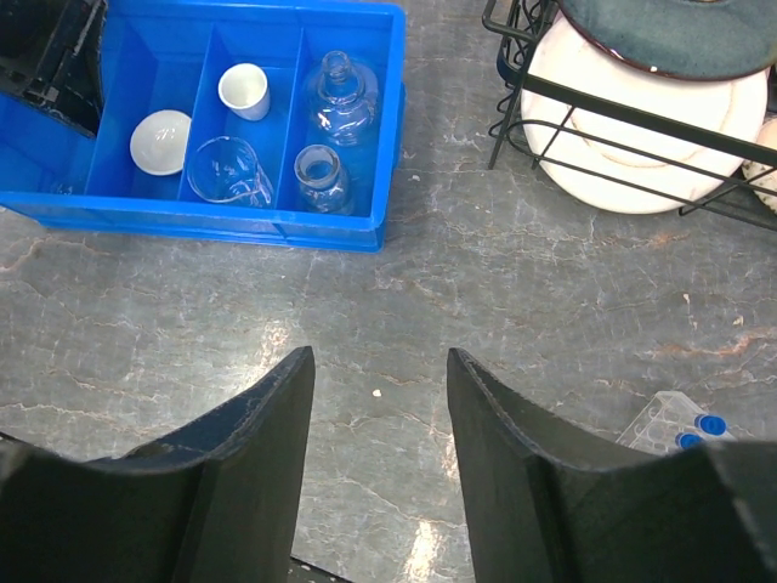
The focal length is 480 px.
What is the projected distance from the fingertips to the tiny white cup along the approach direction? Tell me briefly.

Looks like 34.9 centimeters.

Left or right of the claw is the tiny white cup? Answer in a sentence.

That's left.

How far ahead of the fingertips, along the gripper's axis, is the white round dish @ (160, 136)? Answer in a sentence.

The white round dish @ (160, 136) is 31.9 centimeters ahead.

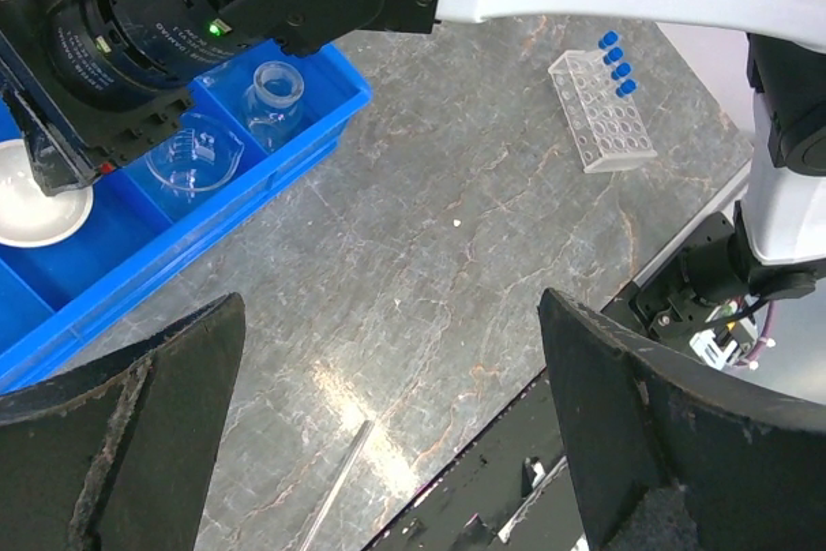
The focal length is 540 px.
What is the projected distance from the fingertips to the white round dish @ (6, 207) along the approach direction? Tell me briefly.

Looks like 14.4 centimeters.

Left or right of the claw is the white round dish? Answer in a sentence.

That's left.

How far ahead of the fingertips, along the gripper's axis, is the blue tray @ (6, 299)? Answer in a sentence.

The blue tray is 10.5 centimeters ahead.

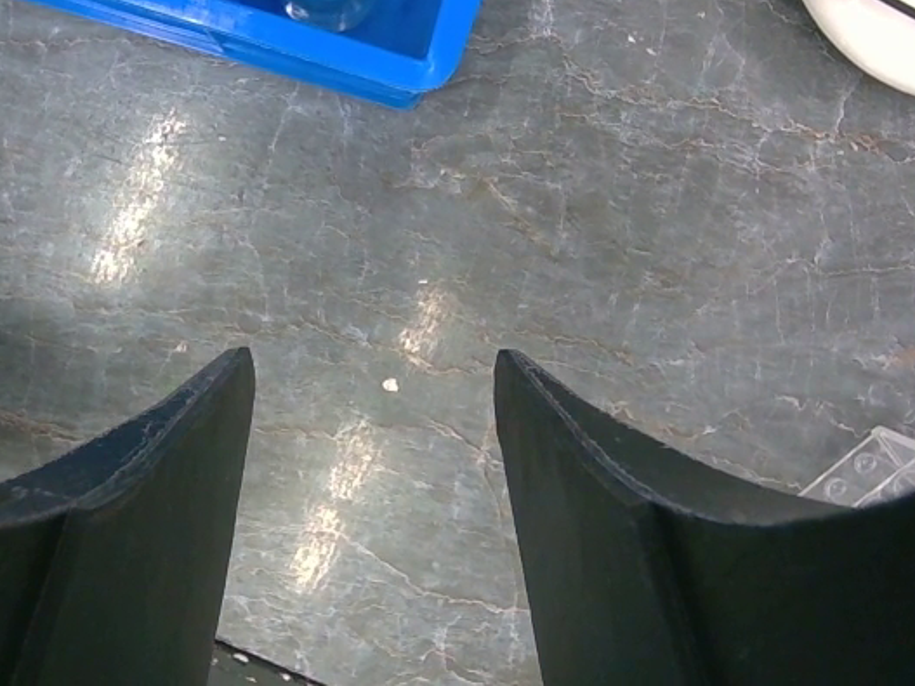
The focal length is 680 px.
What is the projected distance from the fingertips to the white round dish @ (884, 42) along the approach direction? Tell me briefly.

Looks like 16.9 centimeters.

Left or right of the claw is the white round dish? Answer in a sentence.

That's right.

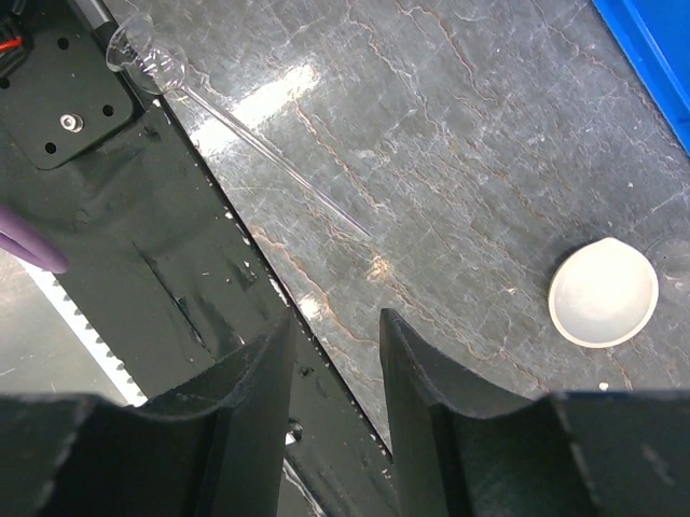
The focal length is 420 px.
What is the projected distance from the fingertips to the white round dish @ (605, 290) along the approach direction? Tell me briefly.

Looks like 6.9 centimeters.

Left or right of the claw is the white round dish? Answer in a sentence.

That's right.

